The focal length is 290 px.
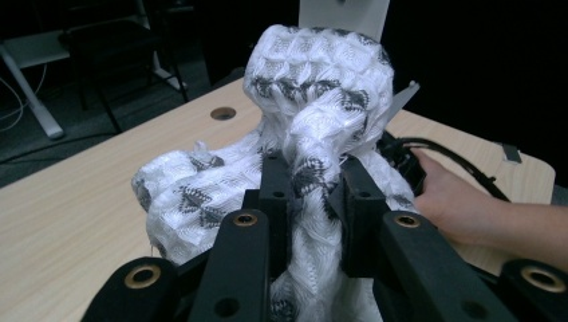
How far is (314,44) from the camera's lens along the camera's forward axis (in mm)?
124

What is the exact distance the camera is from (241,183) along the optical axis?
10.4cm

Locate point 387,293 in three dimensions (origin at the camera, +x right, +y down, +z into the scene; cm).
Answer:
(2.5, 3.2, 7.0)

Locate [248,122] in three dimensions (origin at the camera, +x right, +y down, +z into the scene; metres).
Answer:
(-0.065, -0.071, 0.536)

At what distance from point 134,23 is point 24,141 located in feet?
2.71

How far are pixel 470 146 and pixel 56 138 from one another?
1.78m

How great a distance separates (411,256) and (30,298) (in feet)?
1.27

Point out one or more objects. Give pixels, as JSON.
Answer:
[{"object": "cloth", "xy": [315, 101]}]

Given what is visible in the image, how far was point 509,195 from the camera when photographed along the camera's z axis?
41.3cm

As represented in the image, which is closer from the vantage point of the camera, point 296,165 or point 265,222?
point 265,222

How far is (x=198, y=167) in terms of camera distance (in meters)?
0.12

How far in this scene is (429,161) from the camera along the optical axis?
295 millimetres

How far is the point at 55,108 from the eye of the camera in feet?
5.53

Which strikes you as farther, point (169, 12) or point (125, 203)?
point (169, 12)

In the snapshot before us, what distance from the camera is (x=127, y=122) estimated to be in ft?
5.13

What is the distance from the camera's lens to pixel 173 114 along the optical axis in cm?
55.1

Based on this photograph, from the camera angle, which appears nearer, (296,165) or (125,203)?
(296,165)
